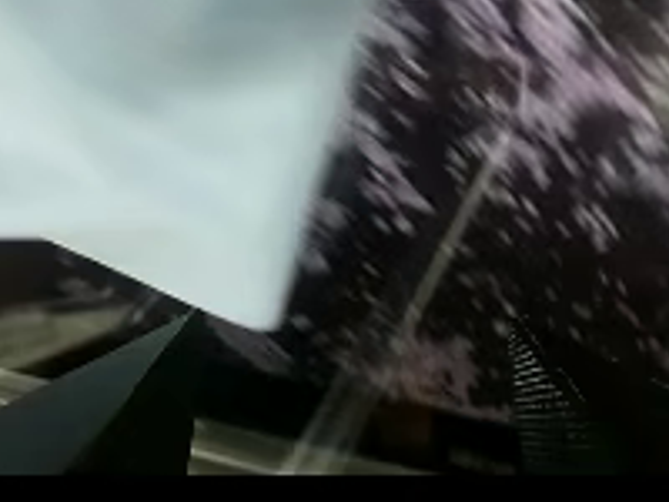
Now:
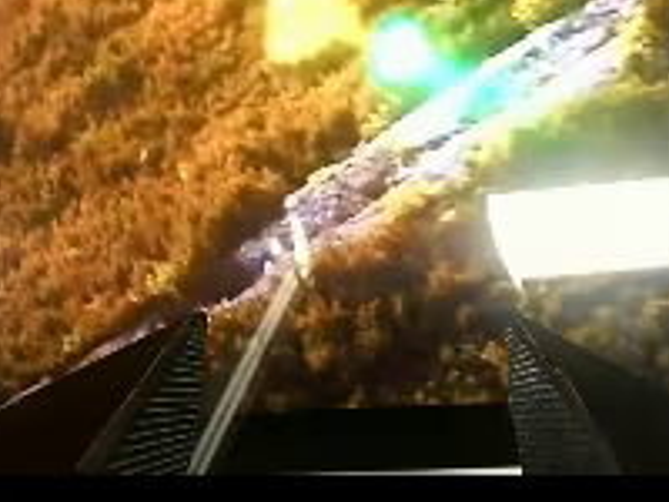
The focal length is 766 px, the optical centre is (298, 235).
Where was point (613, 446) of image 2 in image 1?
on the gripper
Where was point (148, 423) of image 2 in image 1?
on the gripper
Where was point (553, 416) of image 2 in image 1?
on the gripper
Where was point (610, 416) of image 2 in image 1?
on the gripper
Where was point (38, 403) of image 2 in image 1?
on the gripper
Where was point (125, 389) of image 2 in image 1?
on the gripper
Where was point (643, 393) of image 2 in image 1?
on the gripper
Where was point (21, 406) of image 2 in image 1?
on the gripper
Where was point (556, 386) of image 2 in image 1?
on the gripper
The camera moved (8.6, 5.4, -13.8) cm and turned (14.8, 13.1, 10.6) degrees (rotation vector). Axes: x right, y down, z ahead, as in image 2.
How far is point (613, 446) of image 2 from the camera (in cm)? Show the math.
Match in image 1: it moves with the camera, so can't triangulate
Depth by eye ≈ 13.1 cm
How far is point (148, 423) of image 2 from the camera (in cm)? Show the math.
Match in image 1: it moves with the camera, so can't triangulate
Depth by eye ≈ 14.6 cm
